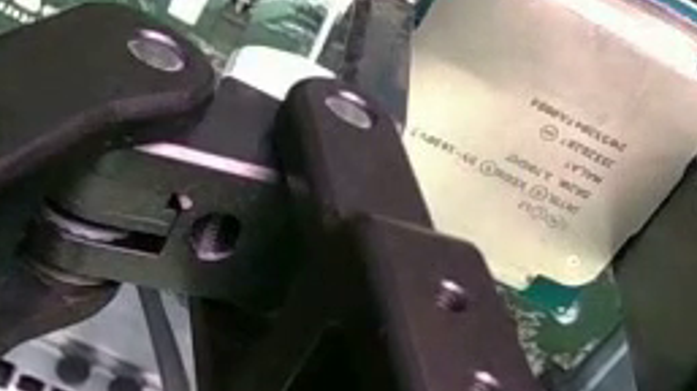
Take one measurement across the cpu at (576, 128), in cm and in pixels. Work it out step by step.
Actual span ≈ 4.1 cm
Opposite edges: (413, 33), (671, 184)
Span in pixels = √((671 − 413)² + (184 − 33)²) = 299 px
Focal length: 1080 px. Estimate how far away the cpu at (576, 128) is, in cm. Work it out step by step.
Depth = focal length × actual span ÷ span in pixels = 1080 × 4.1 ÷ 299 = 14.8 cm
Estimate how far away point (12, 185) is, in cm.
8.5
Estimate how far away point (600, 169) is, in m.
0.149
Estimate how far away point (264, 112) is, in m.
0.119
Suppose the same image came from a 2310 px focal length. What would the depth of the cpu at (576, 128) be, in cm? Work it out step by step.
Depth = focal length × actual span ÷ span in pixels = 2310 × 4.1 ÷ 299 = 31.7 cm
